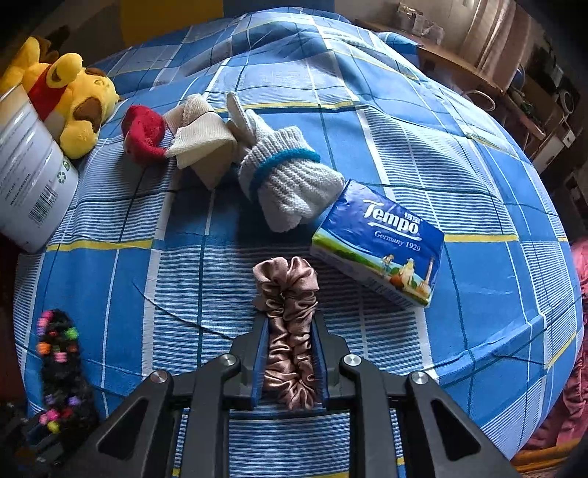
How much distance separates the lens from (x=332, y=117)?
191mm

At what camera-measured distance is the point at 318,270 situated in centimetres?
13.3

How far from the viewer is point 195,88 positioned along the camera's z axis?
222mm

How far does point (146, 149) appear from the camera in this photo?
13.2 centimetres

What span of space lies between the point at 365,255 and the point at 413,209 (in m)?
0.08

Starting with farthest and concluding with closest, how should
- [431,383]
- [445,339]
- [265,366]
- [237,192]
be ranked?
1. [237,192]
2. [445,339]
3. [265,366]
4. [431,383]

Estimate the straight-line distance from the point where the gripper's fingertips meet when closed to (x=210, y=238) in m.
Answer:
0.07

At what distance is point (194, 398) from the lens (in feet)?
0.18

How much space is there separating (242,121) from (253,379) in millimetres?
145

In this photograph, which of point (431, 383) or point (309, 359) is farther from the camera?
point (309, 359)

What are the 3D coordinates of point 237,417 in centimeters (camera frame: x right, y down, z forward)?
(-2.7, 8.6, 9.6)

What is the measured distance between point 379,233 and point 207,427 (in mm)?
115

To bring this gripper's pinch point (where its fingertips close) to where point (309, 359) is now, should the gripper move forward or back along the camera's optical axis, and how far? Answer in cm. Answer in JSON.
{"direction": "back", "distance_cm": 3.1}

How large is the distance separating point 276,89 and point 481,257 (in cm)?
27.4

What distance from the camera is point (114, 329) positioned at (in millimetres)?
114

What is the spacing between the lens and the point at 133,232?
0.467 feet

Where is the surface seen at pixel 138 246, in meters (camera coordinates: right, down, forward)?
(-0.109, -0.007, 0.138)

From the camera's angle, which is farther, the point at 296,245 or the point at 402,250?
the point at 296,245

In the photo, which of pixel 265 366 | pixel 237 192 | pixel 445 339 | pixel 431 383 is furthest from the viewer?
pixel 237 192

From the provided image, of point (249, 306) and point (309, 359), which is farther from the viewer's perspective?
point (249, 306)

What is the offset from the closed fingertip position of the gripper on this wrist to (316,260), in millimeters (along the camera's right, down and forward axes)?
(15, -34, 6)

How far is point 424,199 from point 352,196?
0.08 meters

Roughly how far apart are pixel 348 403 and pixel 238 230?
0.12 metres

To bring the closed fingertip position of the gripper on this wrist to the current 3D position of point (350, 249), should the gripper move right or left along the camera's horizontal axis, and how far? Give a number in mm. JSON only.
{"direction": "right", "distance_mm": 30}

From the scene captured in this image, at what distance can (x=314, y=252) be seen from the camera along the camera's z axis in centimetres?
12.5

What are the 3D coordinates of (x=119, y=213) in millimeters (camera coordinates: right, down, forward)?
(-143, -37, 149)

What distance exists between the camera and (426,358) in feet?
0.36
